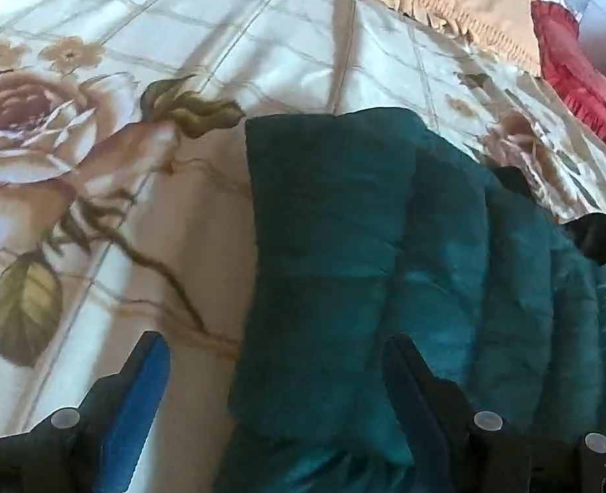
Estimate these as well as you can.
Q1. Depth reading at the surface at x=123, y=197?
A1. 20.9 cm

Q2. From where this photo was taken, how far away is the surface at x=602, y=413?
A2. 16.9 cm

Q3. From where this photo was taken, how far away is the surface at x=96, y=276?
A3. 18.0 cm

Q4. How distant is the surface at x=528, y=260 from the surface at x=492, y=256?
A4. 2.8 cm

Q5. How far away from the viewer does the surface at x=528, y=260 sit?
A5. 20.7 cm

